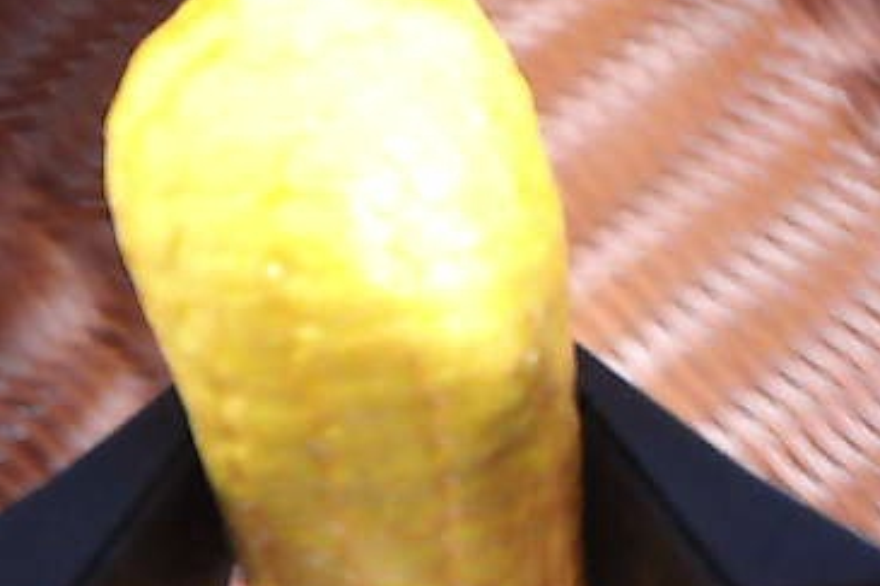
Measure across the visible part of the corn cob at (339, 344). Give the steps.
Physical size ≈ 4.0 cm
Edge pixels: (166, 362), (567, 321)
Apparent size = sqrt((567 - 166)^2 + (362 - 321)^2) = 403 px
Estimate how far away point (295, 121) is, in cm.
9.4
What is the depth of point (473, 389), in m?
0.102
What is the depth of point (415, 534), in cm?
10.9
